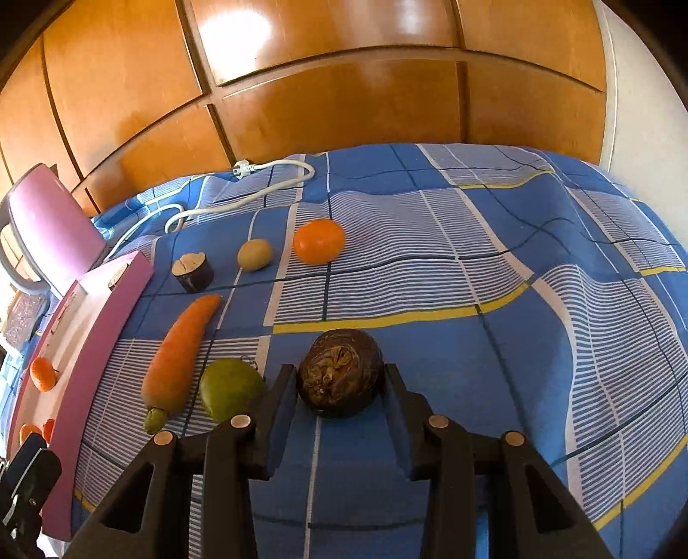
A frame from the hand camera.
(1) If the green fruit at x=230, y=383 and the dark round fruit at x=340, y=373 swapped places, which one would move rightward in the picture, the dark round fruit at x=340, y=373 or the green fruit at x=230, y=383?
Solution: The green fruit.
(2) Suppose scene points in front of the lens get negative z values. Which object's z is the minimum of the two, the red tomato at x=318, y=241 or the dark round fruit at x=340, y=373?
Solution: The red tomato.
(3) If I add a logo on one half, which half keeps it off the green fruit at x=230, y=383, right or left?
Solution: Right.
